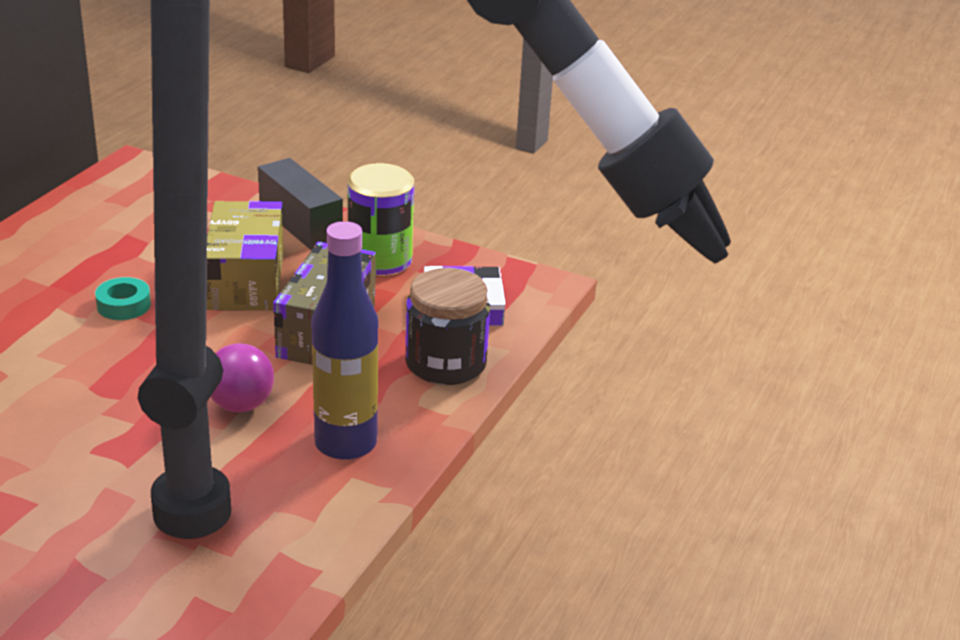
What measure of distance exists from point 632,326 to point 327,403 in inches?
56.62

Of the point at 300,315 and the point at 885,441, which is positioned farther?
the point at 885,441

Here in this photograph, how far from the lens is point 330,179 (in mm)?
3078

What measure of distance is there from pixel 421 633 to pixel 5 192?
0.822 meters

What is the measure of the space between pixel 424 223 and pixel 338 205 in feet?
4.346

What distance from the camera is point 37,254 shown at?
1.584 metres

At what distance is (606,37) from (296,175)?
2342mm

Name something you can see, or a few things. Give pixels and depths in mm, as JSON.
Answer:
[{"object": "bottle", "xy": [345, 352], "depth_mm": 1239}]

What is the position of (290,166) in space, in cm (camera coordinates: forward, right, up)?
(167.3, -22.8, 18.5)

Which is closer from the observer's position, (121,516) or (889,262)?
(121,516)

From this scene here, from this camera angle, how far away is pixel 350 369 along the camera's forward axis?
125.0 centimetres

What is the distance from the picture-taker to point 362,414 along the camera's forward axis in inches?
50.58

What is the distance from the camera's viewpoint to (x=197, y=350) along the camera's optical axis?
3.665 ft

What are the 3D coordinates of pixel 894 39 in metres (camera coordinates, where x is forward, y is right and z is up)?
(3.934, 1.172, 0.793)

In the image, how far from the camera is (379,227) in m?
1.538

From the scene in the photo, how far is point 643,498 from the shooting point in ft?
7.321

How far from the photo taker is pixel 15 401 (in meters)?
1.356

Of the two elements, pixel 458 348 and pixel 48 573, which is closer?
pixel 48 573
